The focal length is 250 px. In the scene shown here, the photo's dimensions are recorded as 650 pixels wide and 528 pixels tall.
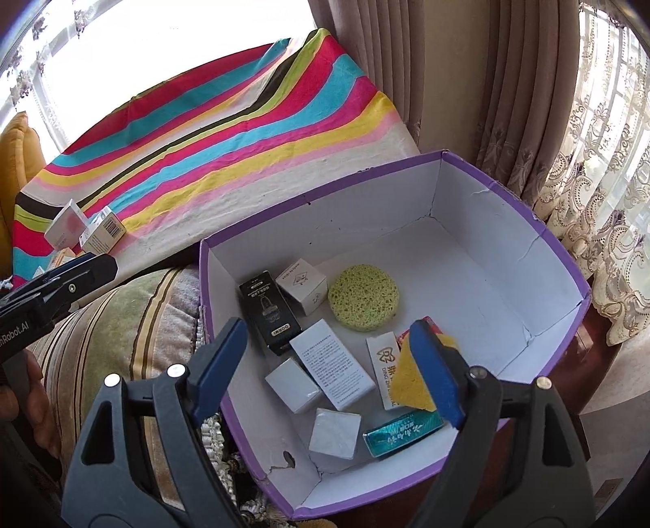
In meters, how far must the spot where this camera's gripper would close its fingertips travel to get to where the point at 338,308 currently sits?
0.139

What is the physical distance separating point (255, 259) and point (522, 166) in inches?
33.39

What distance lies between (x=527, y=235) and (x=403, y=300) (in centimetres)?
16.1

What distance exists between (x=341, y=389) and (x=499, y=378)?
173mm

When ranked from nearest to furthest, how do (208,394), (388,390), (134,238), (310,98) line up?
(208,394) → (388,390) → (134,238) → (310,98)

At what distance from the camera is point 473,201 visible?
0.260 m

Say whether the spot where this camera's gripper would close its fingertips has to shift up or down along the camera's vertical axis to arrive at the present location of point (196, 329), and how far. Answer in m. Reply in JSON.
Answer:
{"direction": "down", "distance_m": 0.024}

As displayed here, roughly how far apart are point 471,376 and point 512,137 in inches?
34.35

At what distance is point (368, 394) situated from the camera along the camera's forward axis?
21.0 cm

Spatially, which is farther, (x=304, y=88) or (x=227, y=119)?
(x=227, y=119)

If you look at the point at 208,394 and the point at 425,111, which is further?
the point at 425,111

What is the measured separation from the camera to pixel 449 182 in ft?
0.917

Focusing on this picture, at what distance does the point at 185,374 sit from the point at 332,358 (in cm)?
16.7

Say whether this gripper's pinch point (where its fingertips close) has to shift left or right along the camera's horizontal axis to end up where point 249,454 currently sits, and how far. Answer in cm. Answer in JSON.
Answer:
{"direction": "left", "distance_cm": 5.0}

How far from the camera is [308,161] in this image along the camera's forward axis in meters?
0.286

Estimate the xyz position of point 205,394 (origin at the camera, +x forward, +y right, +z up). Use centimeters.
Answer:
(6.5, -4.0, -4.6)

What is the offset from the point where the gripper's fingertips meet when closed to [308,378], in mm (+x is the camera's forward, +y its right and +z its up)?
(72, -19, -75)

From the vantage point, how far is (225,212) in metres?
0.247

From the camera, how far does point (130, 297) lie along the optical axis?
164 mm

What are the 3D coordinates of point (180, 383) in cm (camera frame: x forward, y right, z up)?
(6.2, -4.8, -4.2)

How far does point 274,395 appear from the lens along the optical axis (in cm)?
21.4

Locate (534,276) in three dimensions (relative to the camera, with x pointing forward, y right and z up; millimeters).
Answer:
(203, 223, -26)

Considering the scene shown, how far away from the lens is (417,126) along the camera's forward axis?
656mm

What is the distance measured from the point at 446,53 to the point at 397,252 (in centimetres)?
64.5

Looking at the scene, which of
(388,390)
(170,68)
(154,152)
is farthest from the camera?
(170,68)

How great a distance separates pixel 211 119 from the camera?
479 mm

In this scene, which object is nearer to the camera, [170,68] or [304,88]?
[304,88]
